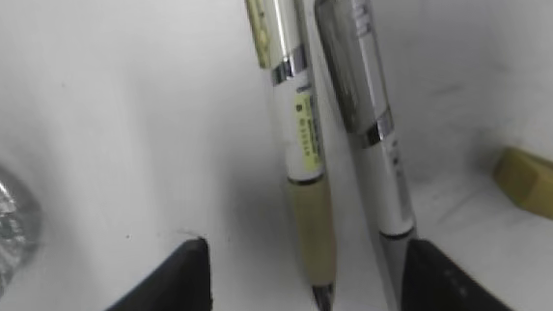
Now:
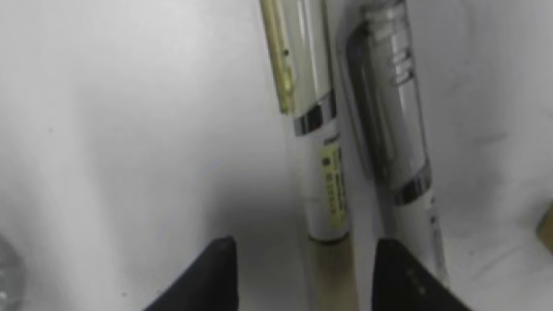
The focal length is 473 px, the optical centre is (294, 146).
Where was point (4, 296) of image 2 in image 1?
[22, 239]
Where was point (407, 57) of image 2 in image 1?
[365, 13]
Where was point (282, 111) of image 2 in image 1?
[260, 65]
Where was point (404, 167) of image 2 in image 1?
[368, 112]
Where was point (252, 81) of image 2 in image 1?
[235, 40]
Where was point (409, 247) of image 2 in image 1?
[376, 188]
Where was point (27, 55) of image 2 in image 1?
[44, 19]
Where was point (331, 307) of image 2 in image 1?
[309, 245]
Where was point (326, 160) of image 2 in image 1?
[299, 107]
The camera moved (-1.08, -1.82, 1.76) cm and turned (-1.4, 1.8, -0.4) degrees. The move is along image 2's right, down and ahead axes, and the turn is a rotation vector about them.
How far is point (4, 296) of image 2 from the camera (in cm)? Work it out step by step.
In image 1: (22, 239)
Lens distortion: small
With the camera's turn undone = (22, 239) rotated by (1.4, -1.8, 0.4) degrees = (3, 227)
Parallax in y = 227 - 296 = -69 px
Pixels from centre = 227 - 146 = 81 px
Depth = (focal length · move down - pixels from centre · move ahead) / parallax = (473 · (-1.82) - 81 · 1.76) / (-69) = (-860.86 - 142.56) / (-69) = -1003.42 / (-69) = 14.5 cm
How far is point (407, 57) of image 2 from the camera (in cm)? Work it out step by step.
In image 1: (365, 13)
Lens distortion: small
With the camera's turn undone = (365, 13) rotated by (1.4, -1.8, 0.4) degrees = (351, 1)
Parallax in x = 351 - 407 = -56 px
Pixels from centre = 351 - 294 = 57 px
Depth = (focal length · move right - pixels from centre · move ahead) / parallax = (473 · (-1.08) - 57 · 1.76) / (-56) = (-510.84 - 100.32) / (-56) = -611.16 / (-56) = 10.9 cm
